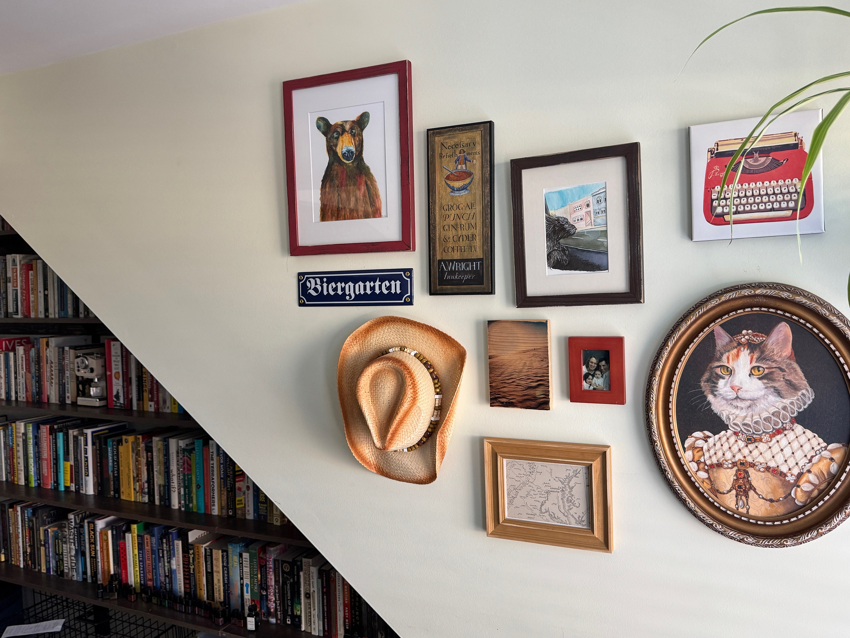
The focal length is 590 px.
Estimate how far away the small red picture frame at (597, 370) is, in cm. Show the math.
Edge pixels: (597, 336), (597, 403)
Real span ≈ 15.9 cm
Apparent span = 403 − 336 = 67 px
Depth = focal length × real span ÷ apparent span = 590 × 15.9 ÷ 67 = 140.0 cm
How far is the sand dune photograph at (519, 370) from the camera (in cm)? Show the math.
Edge pixels: (519, 320), (519, 408)
Real span ≈ 22.0 cm
Apparent span = 408 − 320 = 88 px
Depth = focal length × real span ÷ apparent span = 590 × 22.0 ÷ 88 = 147.5 cm
